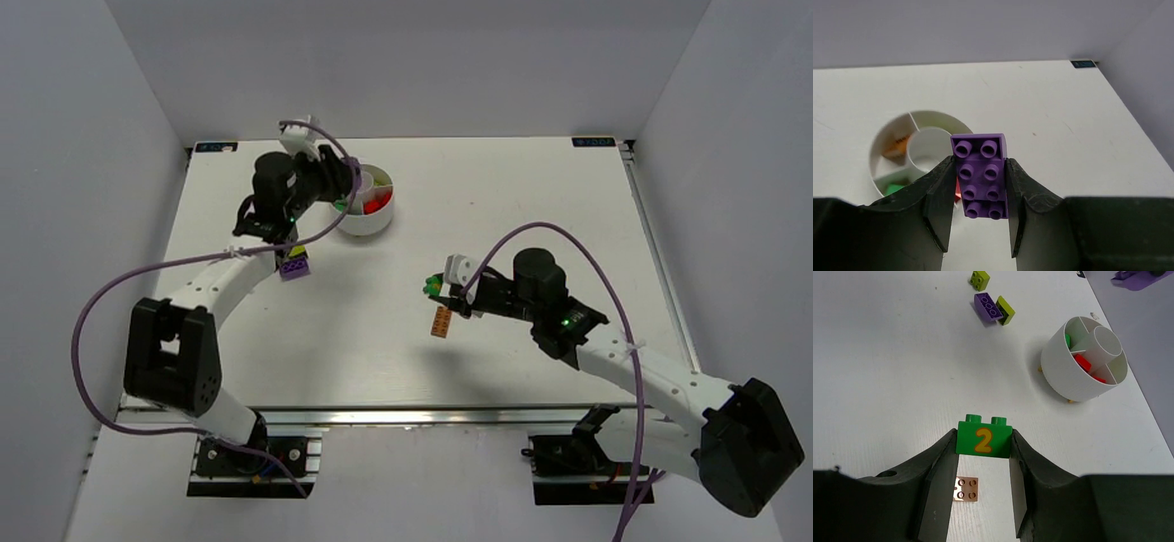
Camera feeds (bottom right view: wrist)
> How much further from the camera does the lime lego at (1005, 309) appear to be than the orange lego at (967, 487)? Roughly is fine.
The offset in depth of the lime lego at (1005, 309) relative to the orange lego at (967, 487) is 132 millimetres.
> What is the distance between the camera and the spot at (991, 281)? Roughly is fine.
Looking through the camera, the spot at (991, 281) is about 500 millimetres away.
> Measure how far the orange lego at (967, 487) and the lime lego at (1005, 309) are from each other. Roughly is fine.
As the crow flies, the orange lego at (967, 487) to the lime lego at (1005, 309) is 338 millimetres.
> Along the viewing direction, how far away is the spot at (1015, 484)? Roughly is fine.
From the viewpoint of this photo, the spot at (1015, 484) is 109 millimetres away.
